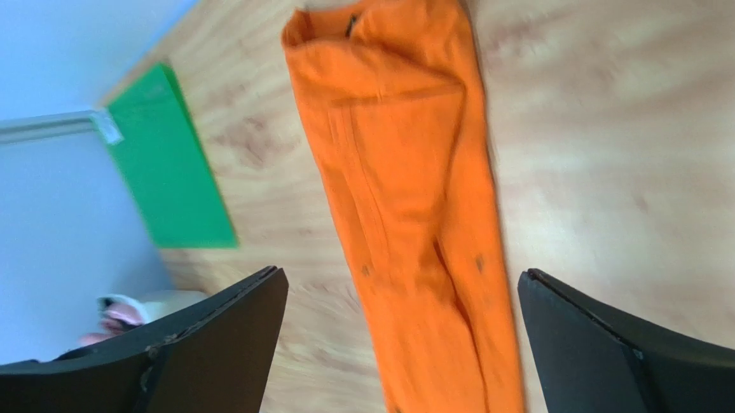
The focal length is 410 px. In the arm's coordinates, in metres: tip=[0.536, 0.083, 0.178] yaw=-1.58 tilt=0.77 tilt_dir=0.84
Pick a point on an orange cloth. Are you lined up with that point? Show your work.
Orange cloth: pixel (379, 53)
Spot straight below the gripper: (550, 172)
Offset right in the image ≈ -0.128 m
Offset up in the image ≈ 0.075 m
Image right, in the arm's axes = (cos(yaw), sin(yaw)) = (cos(-1.58), sin(-1.58)) = (-0.009, -1.000)
Image up, in the arm's axes = (-sin(yaw), cos(yaw)) = (1.000, -0.009)
Move = offset right * image right + offset up * image up = -0.128 * (-0.009, -1.000) + 0.075 * (1.000, -0.009) = (0.076, 0.127) m
Goal = tip + move = (0.536, 0.083) + (0.076, 0.127) = (0.612, 0.210) m
Length of the move = sqrt(0.076^2 + 0.127^2) = 0.148 m
Lined up (within 0.02 m)? 0.148 >= 0.02, so no
